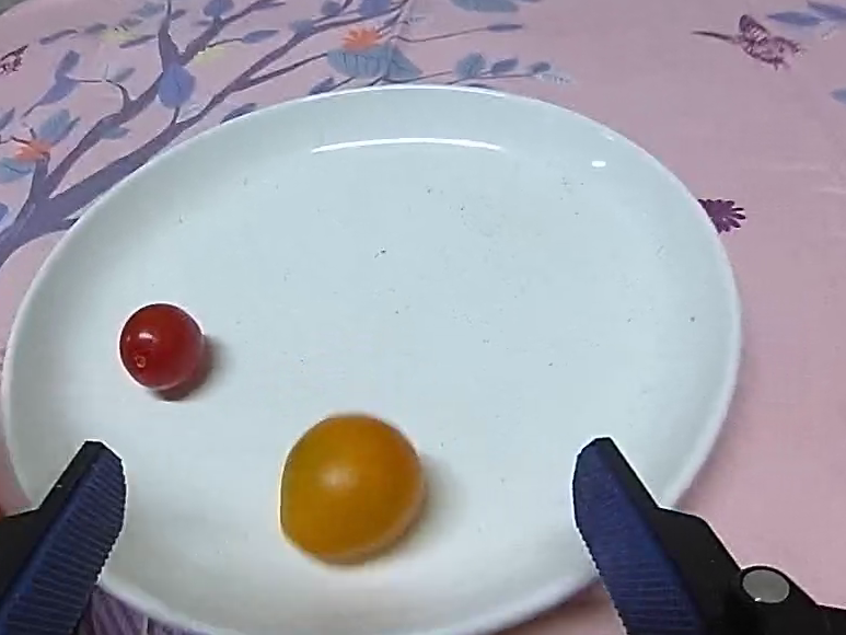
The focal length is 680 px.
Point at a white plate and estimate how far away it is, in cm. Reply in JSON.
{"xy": [458, 205], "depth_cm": 28.3}
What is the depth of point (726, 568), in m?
0.075
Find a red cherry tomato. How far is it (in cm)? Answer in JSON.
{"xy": [159, 347], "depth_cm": 22.4}
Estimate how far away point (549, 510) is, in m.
0.176
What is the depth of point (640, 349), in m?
0.210
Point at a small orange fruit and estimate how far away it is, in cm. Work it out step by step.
Location: (350, 489)
Endpoints: (280, 489), (427, 489)
Span in pixels = 427 - 280 = 147 px
Physical span: about 3.8 cm
Distance = focal length * physical span / span in pixels = 680 * 3.8 / 147 = 17.6 cm
